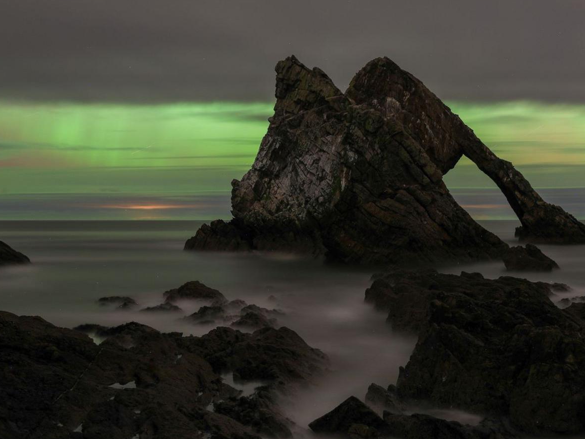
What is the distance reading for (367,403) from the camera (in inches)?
481

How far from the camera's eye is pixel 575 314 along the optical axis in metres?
17.2

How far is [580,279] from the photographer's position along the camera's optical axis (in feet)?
103

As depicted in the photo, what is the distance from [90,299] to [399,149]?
2038 cm

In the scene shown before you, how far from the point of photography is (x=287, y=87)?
46223 mm

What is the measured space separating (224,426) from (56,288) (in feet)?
77.9

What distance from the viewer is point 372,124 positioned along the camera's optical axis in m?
39.8

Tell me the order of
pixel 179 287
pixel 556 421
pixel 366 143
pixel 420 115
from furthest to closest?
pixel 420 115 > pixel 366 143 > pixel 179 287 > pixel 556 421

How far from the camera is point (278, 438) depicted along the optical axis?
33.1 ft

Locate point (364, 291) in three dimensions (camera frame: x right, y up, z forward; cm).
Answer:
(283, -281, 2621)

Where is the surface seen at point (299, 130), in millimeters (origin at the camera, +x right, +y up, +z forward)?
(511, 5620, 42971)

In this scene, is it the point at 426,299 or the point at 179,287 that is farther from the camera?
the point at 179,287

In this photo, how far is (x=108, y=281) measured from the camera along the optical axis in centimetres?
3359

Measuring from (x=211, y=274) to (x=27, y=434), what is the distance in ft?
95.4

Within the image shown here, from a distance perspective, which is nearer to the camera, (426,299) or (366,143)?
(426,299)

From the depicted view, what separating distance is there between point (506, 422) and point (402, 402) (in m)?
2.05

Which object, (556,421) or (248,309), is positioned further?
(248,309)

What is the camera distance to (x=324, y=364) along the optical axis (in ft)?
49.2

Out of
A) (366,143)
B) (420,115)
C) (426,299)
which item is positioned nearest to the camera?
(426,299)

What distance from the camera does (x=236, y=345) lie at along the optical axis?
14.2 m

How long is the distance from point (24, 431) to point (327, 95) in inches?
1479

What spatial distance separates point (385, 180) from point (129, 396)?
1247 inches

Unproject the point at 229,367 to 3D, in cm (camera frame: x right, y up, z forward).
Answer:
(-119, -285, 1331)
